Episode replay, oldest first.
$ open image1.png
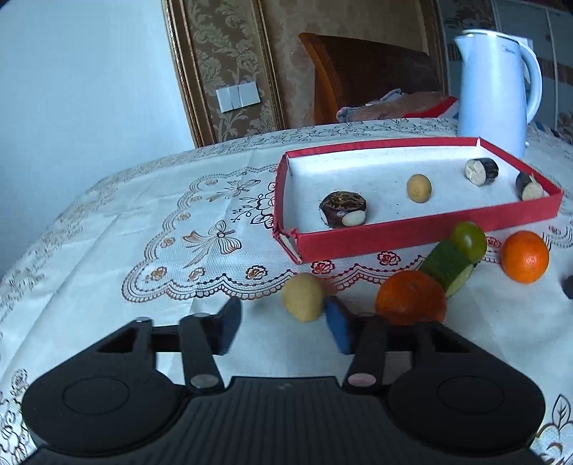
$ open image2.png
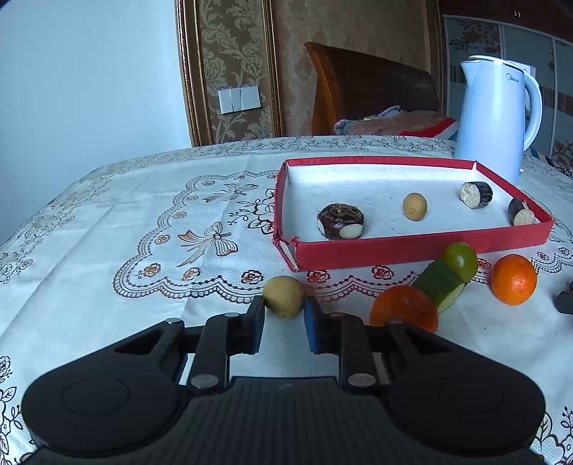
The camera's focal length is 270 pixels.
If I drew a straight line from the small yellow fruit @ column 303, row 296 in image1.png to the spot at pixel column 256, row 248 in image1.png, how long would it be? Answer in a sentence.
Taking depth into account, the small yellow fruit @ column 303, row 296 in image1.png and the spot at pixel column 256, row 248 in image1.png are 9.4 cm apart.
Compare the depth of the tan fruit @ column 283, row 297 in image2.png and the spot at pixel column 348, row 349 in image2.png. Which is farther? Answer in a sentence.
Between the tan fruit @ column 283, row 297 in image2.png and the spot at pixel column 348, row 349 in image2.png, the one lying at greater depth is the tan fruit @ column 283, row 297 in image2.png.
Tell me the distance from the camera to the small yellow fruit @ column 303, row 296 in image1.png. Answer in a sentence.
From the lens, the small yellow fruit @ column 303, row 296 in image1.png is about 15.5 cm away.
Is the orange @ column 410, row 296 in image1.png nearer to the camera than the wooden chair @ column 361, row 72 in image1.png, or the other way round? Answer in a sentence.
Of the two, the wooden chair @ column 361, row 72 in image1.png and the orange @ column 410, row 296 in image1.png, the one nearest the camera is the orange.
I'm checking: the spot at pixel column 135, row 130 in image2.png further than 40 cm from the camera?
yes
